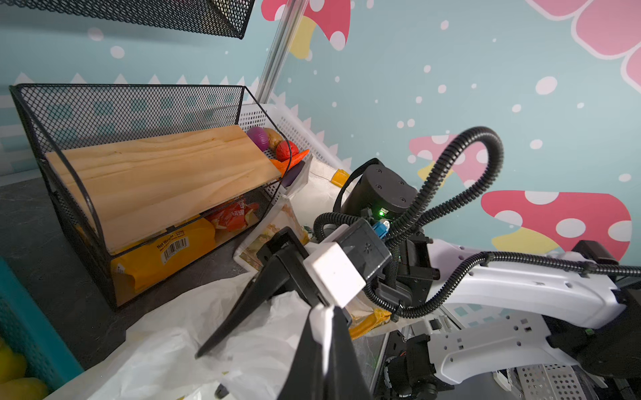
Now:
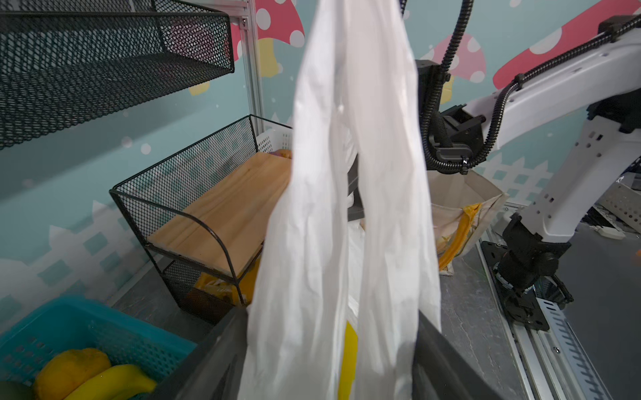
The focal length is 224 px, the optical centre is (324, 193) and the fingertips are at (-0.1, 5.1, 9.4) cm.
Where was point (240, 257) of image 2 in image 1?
[122, 235]
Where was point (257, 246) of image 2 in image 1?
[156, 230]
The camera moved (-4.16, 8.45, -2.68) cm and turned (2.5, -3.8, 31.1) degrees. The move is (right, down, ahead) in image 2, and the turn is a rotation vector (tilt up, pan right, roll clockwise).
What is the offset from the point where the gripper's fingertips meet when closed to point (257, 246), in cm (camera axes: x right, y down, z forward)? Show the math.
In image 1: (156, 230)
Lens distortion: small
With the camera's turn undone = (156, 230) rotated by (-2.5, 3.8, -31.1) degrees = (219, 314)
Parallax in y = 314 - 246 = 68 px
Pixels from centre = 314 - 193 = 121 px
Depth = (focal length * move down - pixels from centre * move ahead) / parallax = (224 * 8.45 - 121 * (-2.68)) / 68 = (1892.8 - (-324.28)) / 68 = 2217.08 / 68 = 32.6 cm
Right of the camera ~ -9.8 cm
Down from the camera ~ 7.3 cm
From the fingertips = (right, down, depth) - fingertips = (-9.8, 7.3, 32.6) - (-0.1, 5.1, 9.4) = (-9.7, 2.2, 23.2) cm
Between the fingers? no
